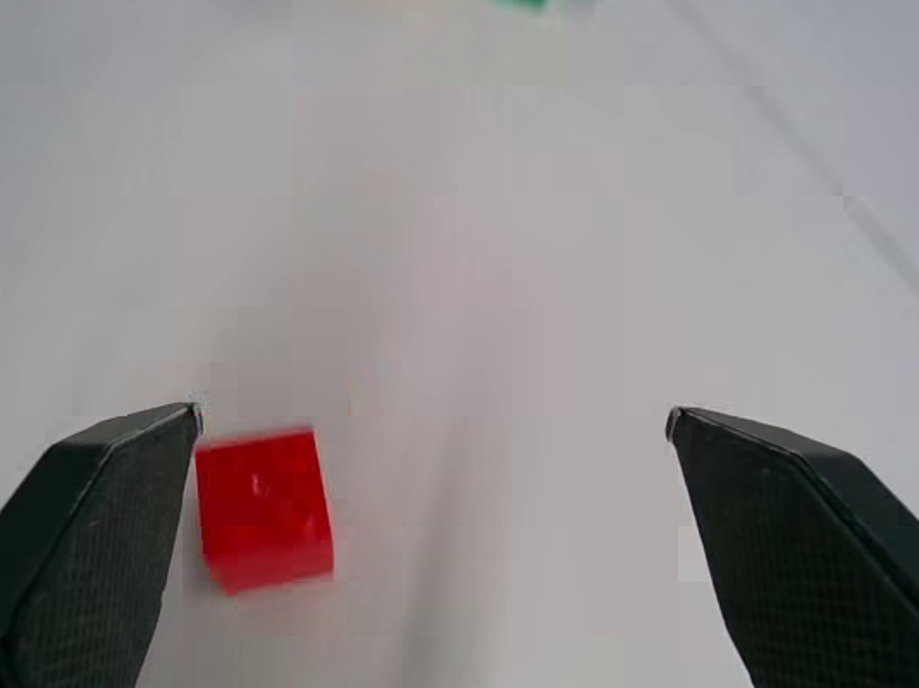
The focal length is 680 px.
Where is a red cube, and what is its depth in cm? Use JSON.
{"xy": [262, 508], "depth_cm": 15.6}
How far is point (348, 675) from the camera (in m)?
0.164
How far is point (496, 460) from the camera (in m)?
0.195
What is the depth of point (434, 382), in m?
0.208
